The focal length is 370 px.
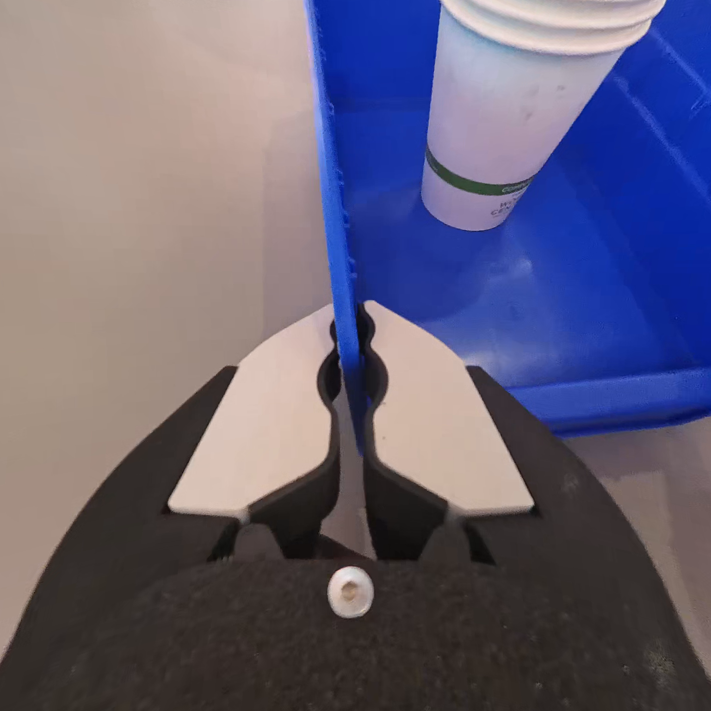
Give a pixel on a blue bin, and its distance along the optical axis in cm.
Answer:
[633, 273], 22.7 cm

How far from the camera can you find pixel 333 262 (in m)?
0.111

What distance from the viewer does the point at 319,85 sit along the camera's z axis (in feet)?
0.455

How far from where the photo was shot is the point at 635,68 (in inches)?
8.63

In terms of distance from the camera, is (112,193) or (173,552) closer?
(173,552)

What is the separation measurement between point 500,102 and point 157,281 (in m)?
0.204

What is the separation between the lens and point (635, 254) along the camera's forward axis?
23.2 centimetres

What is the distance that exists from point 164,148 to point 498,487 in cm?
31.5

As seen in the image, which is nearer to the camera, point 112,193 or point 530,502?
point 530,502

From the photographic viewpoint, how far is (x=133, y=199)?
24.6cm

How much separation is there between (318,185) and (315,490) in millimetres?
238

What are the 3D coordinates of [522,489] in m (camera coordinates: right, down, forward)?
(0.030, 0.023, 0.068)

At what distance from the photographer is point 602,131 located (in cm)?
24.5

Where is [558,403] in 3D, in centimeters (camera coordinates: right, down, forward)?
(7.6, 1.7, 14.0)

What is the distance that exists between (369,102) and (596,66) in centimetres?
18.9

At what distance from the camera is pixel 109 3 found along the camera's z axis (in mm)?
349

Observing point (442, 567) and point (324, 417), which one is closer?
point (442, 567)

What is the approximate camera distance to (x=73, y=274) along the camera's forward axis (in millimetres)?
220
